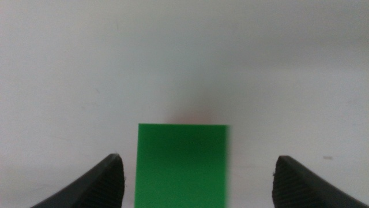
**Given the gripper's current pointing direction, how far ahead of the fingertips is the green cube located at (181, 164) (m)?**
0.021 m

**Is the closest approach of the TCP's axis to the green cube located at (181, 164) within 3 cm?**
yes

